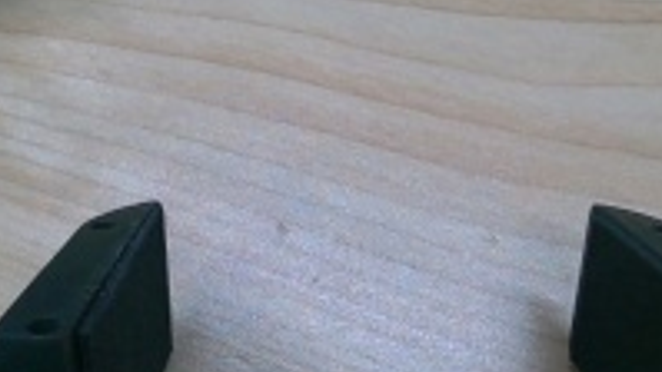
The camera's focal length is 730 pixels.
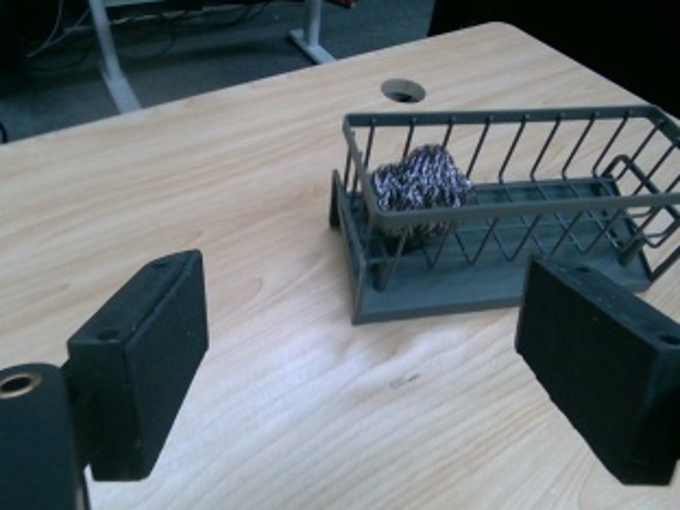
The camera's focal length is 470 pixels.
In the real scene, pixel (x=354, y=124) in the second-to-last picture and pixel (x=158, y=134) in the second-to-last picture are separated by 34 millimetres, point to point.
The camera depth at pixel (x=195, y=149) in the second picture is 418 millimetres.
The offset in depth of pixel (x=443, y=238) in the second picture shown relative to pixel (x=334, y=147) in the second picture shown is -150 millimetres.
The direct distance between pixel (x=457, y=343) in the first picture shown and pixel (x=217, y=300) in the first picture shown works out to 36 millimetres.
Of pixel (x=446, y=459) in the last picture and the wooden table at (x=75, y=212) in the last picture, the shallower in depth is pixel (x=446, y=459) in the last picture.
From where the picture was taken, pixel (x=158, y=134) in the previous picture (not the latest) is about 125 millimetres away.
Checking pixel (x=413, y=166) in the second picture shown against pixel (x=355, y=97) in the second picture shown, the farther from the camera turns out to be pixel (x=355, y=97) in the second picture shown.
